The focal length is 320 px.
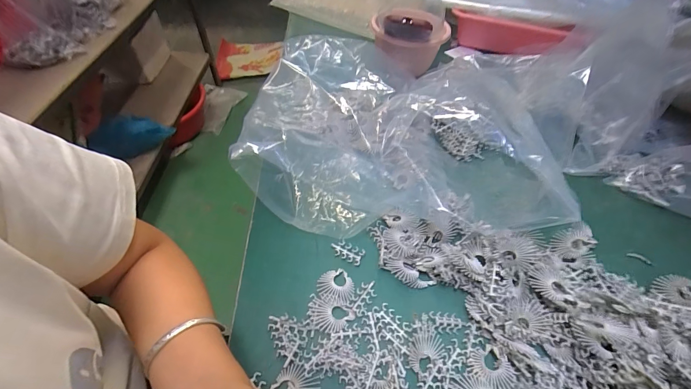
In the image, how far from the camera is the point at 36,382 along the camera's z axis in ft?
0.557

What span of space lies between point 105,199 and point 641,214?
62.7 centimetres

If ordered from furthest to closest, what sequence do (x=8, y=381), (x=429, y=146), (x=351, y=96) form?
(x=351, y=96)
(x=429, y=146)
(x=8, y=381)

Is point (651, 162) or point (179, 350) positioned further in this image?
point (651, 162)

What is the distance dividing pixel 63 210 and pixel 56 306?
0.201ft

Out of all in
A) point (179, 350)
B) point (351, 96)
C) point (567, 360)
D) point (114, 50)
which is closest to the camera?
point (179, 350)

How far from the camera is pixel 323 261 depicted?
378 mm

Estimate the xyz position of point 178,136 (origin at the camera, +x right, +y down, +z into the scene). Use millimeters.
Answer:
(-750, -259, 1449)

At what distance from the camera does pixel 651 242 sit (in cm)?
42.0

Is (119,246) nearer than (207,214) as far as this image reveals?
Yes

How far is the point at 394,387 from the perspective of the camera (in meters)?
0.291

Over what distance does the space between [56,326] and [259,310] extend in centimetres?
16.7

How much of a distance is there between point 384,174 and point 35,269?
365 millimetres

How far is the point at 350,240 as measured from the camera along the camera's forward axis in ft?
1.283

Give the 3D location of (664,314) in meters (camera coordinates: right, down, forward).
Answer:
(0.295, 0.111, 0.299)

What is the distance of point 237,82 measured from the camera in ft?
5.741

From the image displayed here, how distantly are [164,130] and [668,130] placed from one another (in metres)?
1.334

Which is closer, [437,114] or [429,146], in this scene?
[437,114]

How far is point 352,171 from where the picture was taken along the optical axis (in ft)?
1.518

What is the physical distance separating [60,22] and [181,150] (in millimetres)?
615

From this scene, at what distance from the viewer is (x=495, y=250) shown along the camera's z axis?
361mm

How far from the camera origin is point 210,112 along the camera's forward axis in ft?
5.151

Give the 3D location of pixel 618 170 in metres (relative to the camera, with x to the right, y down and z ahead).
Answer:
(0.408, -0.036, 0.485)
